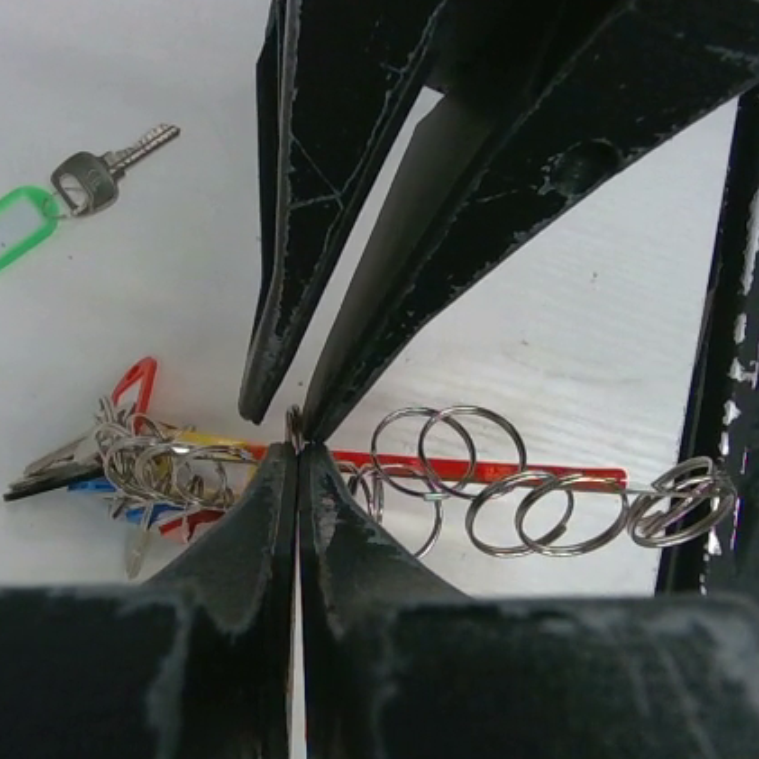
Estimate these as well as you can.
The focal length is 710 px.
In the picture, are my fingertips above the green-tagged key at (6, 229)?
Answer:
No.
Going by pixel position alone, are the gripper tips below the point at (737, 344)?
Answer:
Yes.
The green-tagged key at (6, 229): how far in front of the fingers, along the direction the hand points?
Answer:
12.7 centimeters.
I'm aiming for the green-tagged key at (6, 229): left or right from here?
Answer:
Left.
